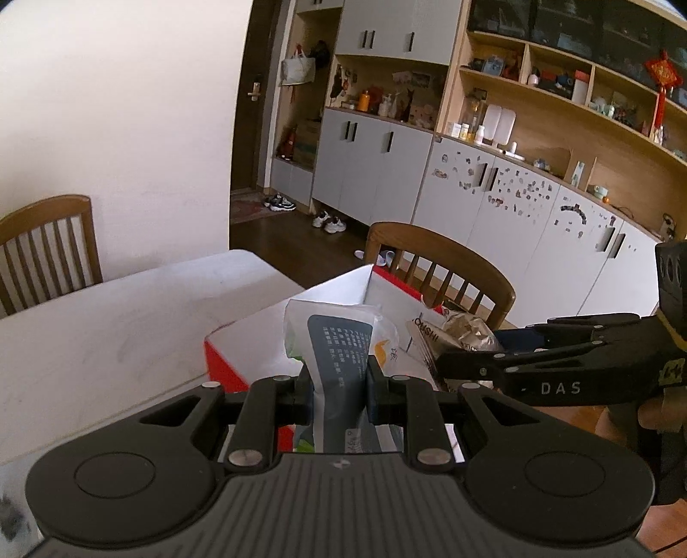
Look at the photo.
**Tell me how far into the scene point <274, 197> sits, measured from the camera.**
Roughly 2.87 meters.

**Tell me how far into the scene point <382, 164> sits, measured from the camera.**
Roughly 2.10 meters.

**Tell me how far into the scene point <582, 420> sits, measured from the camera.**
Roughly 1.29 meters.

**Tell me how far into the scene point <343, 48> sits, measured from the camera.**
Roughly 1.95 meters.

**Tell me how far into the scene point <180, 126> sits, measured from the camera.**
Roughly 0.97 meters.

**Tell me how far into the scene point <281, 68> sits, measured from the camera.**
Roughly 2.42 meters.

